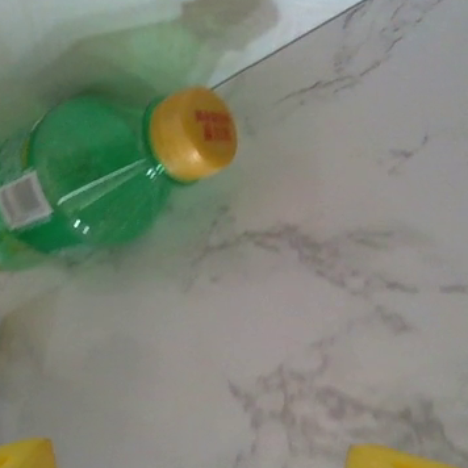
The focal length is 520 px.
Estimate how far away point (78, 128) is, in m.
0.192
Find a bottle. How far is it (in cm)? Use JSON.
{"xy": [88, 175], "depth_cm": 18.9}
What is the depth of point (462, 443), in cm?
13.2
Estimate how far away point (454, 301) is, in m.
0.141
